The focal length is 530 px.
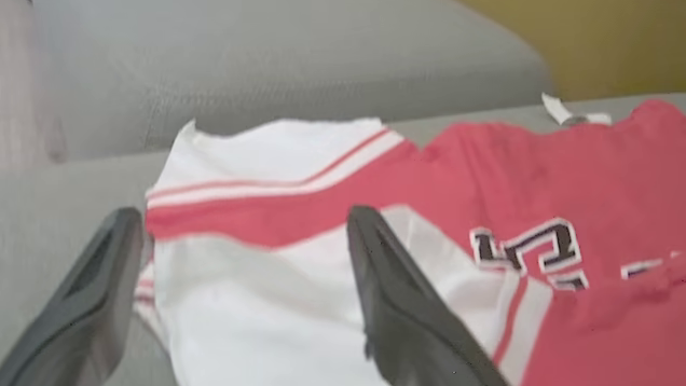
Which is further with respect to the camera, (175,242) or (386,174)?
(386,174)

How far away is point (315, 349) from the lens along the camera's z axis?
18.3cm

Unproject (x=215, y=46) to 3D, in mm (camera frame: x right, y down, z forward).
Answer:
(-123, -143, 495)

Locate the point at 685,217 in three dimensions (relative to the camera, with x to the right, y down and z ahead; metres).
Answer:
(0.184, 0.013, 0.321)

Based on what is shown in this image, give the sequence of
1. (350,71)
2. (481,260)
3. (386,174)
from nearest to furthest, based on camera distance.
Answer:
(481,260)
(386,174)
(350,71)

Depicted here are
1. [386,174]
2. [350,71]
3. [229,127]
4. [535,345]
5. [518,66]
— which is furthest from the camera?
[518,66]

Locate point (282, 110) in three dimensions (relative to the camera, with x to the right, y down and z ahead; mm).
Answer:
(-57, -78, 492)

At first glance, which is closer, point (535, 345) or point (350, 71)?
point (535, 345)

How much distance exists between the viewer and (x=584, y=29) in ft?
2.383

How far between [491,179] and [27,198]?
0.244 m

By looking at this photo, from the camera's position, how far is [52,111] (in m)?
0.975

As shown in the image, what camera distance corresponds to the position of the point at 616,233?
0.290 meters

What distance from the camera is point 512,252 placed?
0.265 metres

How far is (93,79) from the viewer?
1.672 feet

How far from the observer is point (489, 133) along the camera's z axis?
0.333 meters

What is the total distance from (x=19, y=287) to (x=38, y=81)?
3.502ft

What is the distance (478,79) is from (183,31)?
0.327 m

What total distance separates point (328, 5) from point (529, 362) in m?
0.519

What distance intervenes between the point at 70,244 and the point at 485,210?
203 millimetres

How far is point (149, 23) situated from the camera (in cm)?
52.5

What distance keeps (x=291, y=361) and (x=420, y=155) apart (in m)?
0.172

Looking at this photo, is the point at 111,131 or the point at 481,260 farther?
the point at 111,131

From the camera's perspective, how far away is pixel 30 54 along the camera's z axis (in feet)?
3.804
